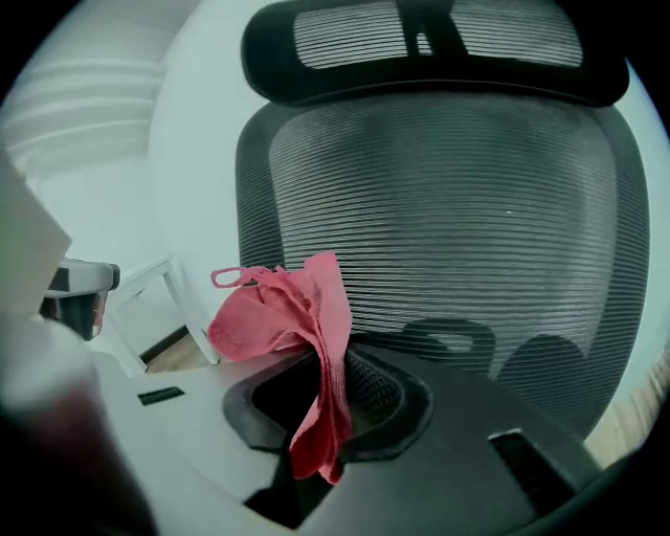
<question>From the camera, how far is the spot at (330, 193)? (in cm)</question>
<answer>about 13.8 cm</answer>
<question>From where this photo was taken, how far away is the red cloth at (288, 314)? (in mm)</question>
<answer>about 99 mm</answer>
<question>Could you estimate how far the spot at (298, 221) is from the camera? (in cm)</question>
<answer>about 15.6 cm</answer>
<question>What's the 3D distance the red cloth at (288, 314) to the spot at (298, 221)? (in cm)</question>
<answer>about 9.6 cm</answer>
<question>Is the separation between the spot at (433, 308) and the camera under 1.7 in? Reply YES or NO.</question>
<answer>NO</answer>
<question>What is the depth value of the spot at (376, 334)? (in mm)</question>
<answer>about 122 mm</answer>
